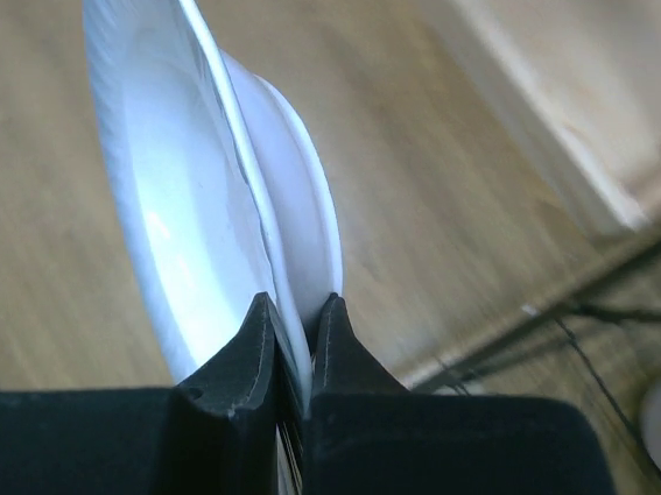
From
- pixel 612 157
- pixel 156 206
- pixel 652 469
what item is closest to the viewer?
pixel 156 206

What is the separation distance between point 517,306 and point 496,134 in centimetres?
14.6

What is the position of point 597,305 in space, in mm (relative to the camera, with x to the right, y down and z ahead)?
(215, 47, 368)

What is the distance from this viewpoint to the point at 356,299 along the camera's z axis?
0.373 m

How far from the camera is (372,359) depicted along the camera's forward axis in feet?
0.306

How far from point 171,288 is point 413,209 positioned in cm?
21.9

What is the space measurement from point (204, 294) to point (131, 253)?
5.3 cm

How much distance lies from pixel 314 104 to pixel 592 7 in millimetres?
258

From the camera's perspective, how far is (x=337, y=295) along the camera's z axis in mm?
141

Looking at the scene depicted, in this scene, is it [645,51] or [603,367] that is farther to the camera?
[645,51]

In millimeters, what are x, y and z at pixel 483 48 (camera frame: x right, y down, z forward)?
(118, -155, 354)

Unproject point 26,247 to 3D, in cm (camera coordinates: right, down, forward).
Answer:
(-25.9, 0.0, 38.1)

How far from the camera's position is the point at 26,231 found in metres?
0.382

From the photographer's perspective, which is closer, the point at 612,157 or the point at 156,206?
the point at 156,206

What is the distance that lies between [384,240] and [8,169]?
330 millimetres

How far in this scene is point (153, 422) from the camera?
0.109ft

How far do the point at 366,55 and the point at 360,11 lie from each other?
0.043 meters

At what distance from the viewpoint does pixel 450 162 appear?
1.272 ft

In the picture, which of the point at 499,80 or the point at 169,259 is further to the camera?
the point at 499,80

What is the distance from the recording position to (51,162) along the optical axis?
1.279 ft

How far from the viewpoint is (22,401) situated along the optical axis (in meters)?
0.034

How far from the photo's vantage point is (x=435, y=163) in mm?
388

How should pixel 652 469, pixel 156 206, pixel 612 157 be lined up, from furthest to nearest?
pixel 612 157 → pixel 652 469 → pixel 156 206
